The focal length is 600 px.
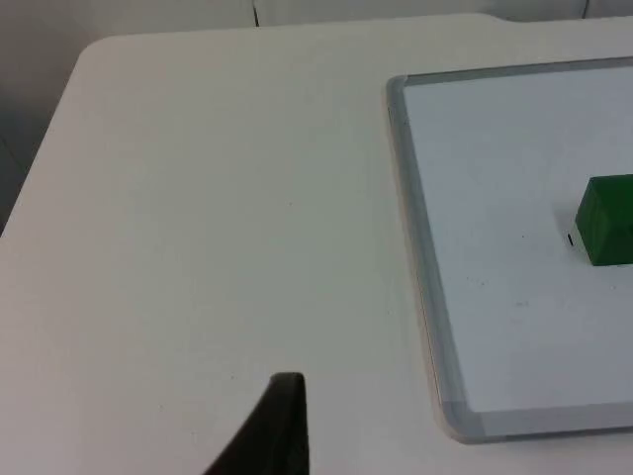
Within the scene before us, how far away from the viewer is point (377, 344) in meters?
0.435

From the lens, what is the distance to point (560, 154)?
54.7cm

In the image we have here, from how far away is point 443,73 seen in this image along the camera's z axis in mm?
636

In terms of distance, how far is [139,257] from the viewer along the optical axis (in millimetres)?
502

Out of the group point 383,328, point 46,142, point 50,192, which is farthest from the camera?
point 46,142

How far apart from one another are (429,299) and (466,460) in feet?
0.399

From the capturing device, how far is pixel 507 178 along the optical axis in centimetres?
53.2

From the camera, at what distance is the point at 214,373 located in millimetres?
428

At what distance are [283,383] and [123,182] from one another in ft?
1.608

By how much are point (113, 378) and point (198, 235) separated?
0.140m

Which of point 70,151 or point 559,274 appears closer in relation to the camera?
point 559,274

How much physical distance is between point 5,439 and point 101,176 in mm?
254

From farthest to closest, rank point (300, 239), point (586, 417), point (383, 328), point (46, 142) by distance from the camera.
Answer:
point (46, 142)
point (300, 239)
point (383, 328)
point (586, 417)

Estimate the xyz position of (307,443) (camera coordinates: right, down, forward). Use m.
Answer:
(-0.003, 0.036, 0.113)

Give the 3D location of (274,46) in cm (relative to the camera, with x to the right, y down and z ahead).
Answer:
(-5.3, -23.2, 69.7)

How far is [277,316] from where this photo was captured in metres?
0.456

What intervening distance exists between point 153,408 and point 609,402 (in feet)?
0.985

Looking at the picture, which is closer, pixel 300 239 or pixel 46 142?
pixel 300 239

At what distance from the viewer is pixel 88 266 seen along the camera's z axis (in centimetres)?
49.8

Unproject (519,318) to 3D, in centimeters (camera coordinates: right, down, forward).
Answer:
(14.4, 5.0, 44.1)

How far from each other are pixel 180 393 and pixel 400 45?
1.506 ft

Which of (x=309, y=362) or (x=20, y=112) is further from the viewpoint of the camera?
(x=20, y=112)

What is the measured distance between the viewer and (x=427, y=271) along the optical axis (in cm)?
47.4
